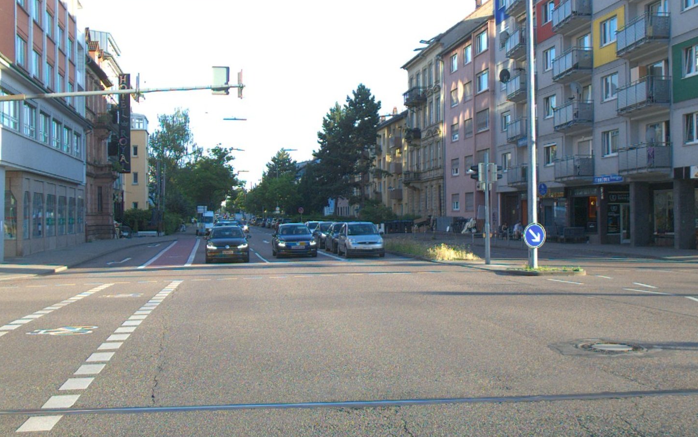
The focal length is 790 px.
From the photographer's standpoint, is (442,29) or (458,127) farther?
(442,29)

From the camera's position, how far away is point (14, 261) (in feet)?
106

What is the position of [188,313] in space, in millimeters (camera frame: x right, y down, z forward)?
(-2282, 1288, 11252)

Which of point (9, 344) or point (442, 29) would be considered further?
point (442, 29)

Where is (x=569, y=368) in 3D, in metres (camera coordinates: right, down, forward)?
(2.03, 1.32, 7.31)

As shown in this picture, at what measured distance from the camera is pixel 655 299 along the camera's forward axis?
41.1 ft

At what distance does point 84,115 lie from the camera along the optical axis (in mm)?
59479

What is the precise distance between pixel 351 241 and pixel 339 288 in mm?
17834

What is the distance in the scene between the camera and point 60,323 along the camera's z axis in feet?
35.3

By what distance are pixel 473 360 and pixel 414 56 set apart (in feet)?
239

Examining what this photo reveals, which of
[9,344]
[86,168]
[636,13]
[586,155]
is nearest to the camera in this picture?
[9,344]

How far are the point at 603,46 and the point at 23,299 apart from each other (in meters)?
34.8

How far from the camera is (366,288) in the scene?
1465 cm

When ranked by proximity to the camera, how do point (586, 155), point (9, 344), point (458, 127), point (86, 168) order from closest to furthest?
1. point (9, 344)
2. point (586, 155)
3. point (86, 168)
4. point (458, 127)

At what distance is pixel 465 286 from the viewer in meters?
14.7

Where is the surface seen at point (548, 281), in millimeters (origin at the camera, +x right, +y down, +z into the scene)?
(4014, 1198, 15876)

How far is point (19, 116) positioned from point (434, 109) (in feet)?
142

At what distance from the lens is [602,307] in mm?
11475

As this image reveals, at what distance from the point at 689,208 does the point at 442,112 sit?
3657cm

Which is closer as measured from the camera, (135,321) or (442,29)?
(135,321)

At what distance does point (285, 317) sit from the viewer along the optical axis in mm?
10941

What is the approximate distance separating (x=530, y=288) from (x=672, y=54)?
81.5 ft

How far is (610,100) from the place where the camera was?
40.6 meters
